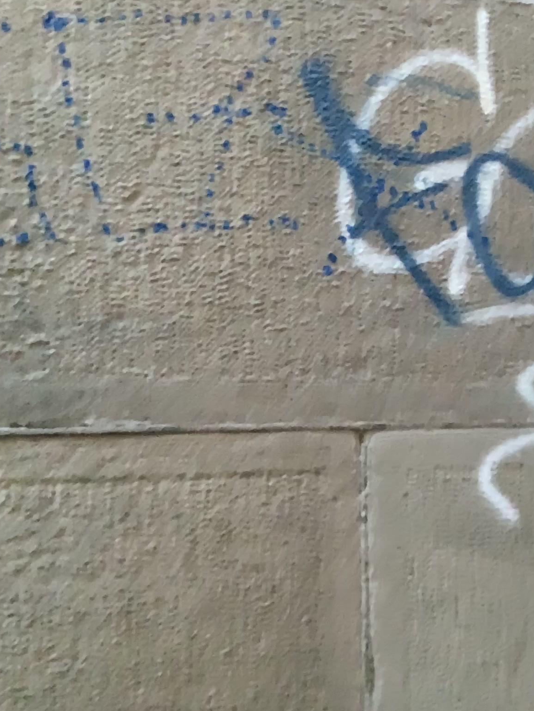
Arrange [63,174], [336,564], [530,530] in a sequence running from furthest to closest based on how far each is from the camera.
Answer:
1. [530,530]
2. [336,564]
3. [63,174]

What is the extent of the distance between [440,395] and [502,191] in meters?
0.36

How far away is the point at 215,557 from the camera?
108 centimetres

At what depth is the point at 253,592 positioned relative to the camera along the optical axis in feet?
3.58

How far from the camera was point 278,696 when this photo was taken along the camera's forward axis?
43.1 inches

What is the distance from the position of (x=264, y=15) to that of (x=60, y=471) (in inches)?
29.6

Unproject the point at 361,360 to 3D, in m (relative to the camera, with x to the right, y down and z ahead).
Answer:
(0.15, 0.01, 1.14)

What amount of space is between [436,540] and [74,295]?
68 centimetres

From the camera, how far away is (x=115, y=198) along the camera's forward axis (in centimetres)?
107

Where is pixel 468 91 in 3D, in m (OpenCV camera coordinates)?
(0.33, -0.44, 1.20)

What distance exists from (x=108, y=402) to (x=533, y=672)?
2.69 ft

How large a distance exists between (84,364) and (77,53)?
45cm

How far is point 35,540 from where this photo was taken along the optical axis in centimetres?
103

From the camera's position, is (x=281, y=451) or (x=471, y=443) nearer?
(x=281, y=451)

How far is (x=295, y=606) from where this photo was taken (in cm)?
110

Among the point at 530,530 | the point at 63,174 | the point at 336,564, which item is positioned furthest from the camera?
the point at 530,530

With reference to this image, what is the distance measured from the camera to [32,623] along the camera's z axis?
3.34ft

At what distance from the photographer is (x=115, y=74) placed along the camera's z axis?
1072 millimetres

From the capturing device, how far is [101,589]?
1040 millimetres

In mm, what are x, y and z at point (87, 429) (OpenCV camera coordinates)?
(-255, 107, 1049)

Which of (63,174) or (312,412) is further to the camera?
(312,412)

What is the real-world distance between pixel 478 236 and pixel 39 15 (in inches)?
29.5
